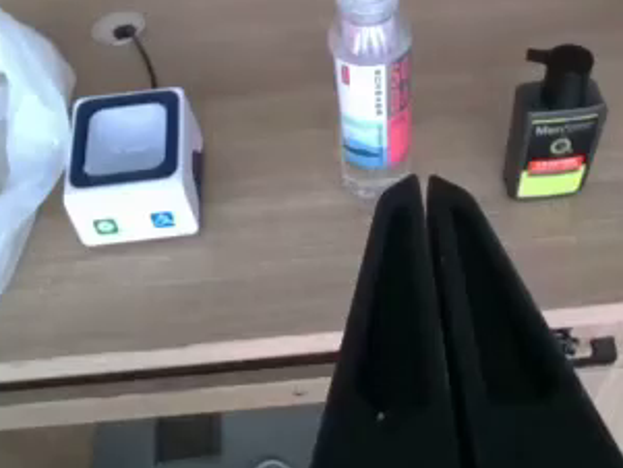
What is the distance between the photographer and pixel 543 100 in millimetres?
487

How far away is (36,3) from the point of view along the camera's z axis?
2.595 feet

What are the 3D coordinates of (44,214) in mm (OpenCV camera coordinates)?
(-231, -17, 606)

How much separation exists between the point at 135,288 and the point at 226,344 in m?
0.094

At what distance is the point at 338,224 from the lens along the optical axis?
1.886ft

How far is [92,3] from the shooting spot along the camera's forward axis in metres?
0.787

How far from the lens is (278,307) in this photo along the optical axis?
53.3cm

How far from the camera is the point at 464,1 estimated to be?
739mm

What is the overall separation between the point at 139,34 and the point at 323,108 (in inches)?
9.39

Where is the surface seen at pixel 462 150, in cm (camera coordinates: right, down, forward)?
(13.8, -7.7, 60.6)

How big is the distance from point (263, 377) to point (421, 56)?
357 millimetres

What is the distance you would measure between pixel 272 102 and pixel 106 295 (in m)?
0.246

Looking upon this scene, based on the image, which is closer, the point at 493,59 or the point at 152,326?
the point at 152,326

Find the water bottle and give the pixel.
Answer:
(367,71)

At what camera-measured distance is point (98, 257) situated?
0.578 meters

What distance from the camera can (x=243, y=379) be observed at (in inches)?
24.63

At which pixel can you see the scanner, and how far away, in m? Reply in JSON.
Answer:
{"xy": [131, 164], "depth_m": 0.561}
